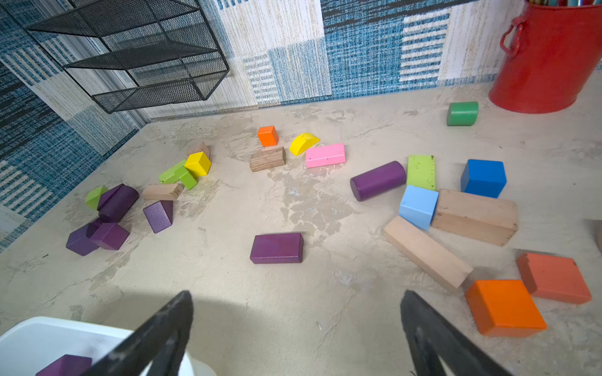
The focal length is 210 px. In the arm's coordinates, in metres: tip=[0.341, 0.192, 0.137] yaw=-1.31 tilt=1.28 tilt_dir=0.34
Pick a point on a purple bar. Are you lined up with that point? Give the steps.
Purple bar: at (277, 248)
Where the gripper would land, going straight down: (337, 362)
Gap right in the image: about -0.053 m
Gap up in the image: about 0.095 m
Image right, in the arm's axes = (cos(yaw), sin(yaw)) = (cos(-1.31), sin(-1.31)) = (0.258, -0.966)
Image up, in the arm's axes = (-sin(yaw), cos(yaw)) = (0.966, 0.258)
Move = gap right * image right + gap up * image up = -0.053 * (0.258, -0.966) + 0.095 * (0.966, 0.258) = (0.078, 0.076) m
Goal = tip + move = (0.341, 0.192) + (0.078, 0.076) = (0.419, 0.268) m
Length of the move = sqrt(0.078^2 + 0.076^2) = 0.109 m
Lined up (within 0.02 m)? 0.109 >= 0.02, so no
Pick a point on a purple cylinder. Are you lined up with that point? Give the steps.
Purple cylinder: at (377, 180)
Where the gripper would land, going straight down: (337, 362)
Gap right in the image: about 0.072 m
Gap up in the image: about 0.155 m
Image right, in the arm's axes = (cos(yaw), sin(yaw)) = (cos(-1.31), sin(-1.31)) = (0.258, -0.966)
Image up, in the arm's axes = (-sin(yaw), cos(yaw)) = (0.966, 0.258)
Move = gap right * image right + gap up * image up = 0.072 * (0.258, -0.966) + 0.155 * (0.966, 0.258) = (0.168, -0.030) m
Goal = tip + move = (0.341, 0.192) + (0.168, -0.030) = (0.509, 0.162) m
Length of the move = sqrt(0.168^2 + (-0.030)^2) = 0.171 m
Lined up (within 0.02 m)? 0.171 >= 0.02, so no
